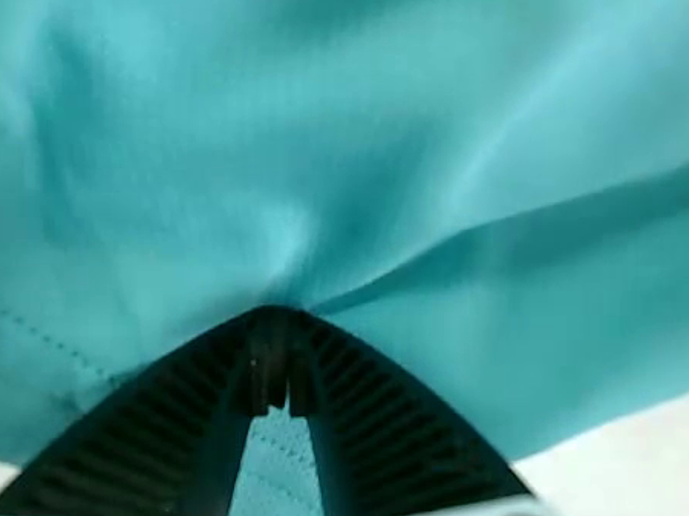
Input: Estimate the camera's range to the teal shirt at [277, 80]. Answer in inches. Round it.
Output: 4 in
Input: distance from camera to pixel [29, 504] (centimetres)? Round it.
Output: 8 cm
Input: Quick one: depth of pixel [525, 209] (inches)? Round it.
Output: 5 in
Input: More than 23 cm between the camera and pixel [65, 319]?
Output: no
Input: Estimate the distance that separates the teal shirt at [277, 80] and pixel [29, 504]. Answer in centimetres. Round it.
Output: 7 cm
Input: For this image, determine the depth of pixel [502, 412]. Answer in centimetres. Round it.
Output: 15 cm
